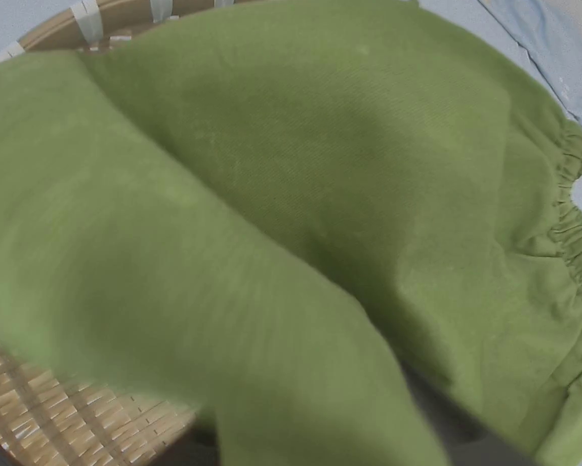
**Question:** distance camera the spot at pixel <512, 48>
Roughly is fine.
**Answer:** 27 cm.

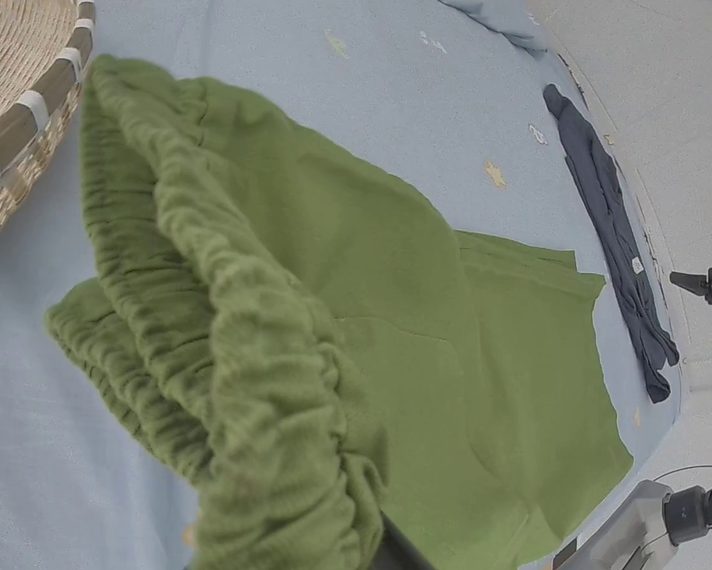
**Question:** distance camera the spot at pixel <532, 106>
Roughly is fine.
**Answer:** 55 cm.

